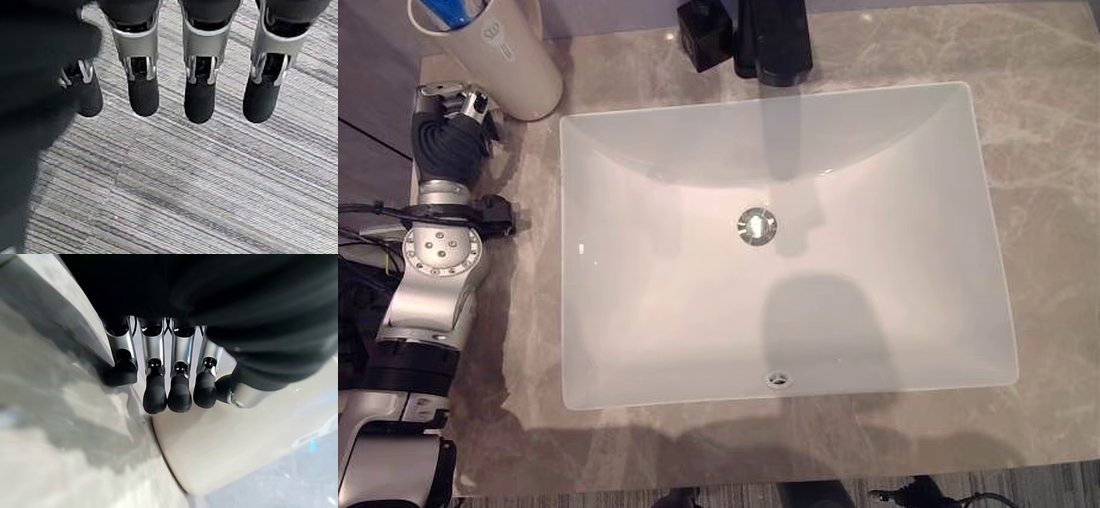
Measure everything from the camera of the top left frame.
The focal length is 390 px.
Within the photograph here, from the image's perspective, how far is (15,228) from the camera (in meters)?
0.077

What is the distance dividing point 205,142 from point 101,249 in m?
0.241

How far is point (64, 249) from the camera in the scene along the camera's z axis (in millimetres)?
541

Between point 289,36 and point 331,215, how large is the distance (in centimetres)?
59.3

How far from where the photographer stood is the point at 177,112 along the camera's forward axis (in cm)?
66.0

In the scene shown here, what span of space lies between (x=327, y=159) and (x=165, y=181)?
0.284 m

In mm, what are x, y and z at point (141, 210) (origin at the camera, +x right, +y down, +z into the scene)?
(-43, 126, 581)

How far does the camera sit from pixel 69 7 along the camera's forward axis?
6.2 centimetres

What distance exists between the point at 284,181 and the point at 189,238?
189 mm

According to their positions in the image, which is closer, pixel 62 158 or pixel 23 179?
pixel 23 179

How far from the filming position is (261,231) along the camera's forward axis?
0.595 m

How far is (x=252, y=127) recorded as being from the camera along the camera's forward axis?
0.671m

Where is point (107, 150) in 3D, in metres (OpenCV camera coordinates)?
(-0.096, 0.038, 0.614)

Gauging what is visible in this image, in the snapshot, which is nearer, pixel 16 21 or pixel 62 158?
pixel 16 21

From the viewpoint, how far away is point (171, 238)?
0.569 metres

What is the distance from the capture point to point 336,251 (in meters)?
0.601

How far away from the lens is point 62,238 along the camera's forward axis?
1.794ft

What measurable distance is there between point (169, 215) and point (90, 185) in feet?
0.423

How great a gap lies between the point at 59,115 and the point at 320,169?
653mm

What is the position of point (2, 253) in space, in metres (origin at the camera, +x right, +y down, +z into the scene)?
(-0.035, 0.027, 0.079)
